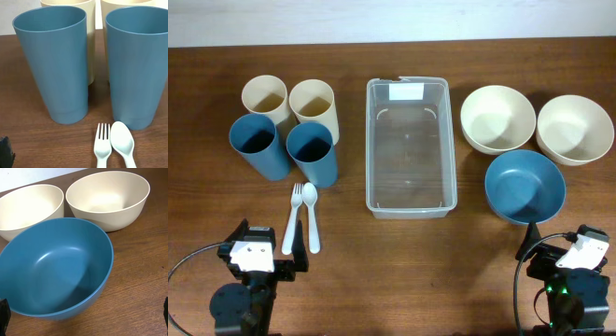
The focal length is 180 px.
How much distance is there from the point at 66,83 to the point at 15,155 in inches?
5.16

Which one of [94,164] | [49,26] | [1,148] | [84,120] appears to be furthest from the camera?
[84,120]

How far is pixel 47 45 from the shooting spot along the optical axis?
208 mm

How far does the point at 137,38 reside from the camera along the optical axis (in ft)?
0.58

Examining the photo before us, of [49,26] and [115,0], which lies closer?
[49,26]

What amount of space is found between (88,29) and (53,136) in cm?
17.8

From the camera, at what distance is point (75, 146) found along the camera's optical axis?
0.906ft

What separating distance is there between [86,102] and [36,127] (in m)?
0.09

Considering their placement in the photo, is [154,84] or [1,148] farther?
[154,84]

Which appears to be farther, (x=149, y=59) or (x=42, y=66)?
(x=42, y=66)

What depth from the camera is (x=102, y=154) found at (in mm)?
254

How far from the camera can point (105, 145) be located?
26.4 cm

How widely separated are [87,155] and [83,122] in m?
0.06

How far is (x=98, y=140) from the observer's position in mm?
272

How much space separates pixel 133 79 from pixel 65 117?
13.6 centimetres

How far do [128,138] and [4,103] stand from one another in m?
0.24

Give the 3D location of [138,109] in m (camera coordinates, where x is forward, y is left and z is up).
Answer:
(0.252, -0.078, -0.035)

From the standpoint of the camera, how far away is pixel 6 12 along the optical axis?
0.58 meters

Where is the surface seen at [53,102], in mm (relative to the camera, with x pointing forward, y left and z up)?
(281, 44, -28)

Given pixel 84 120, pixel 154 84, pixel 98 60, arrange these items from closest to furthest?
pixel 154 84, pixel 84 120, pixel 98 60

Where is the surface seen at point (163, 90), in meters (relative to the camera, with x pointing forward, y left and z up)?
(0.347, -0.158, -0.013)

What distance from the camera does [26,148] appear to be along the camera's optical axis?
0.28m

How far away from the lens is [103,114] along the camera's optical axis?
31.9 centimetres
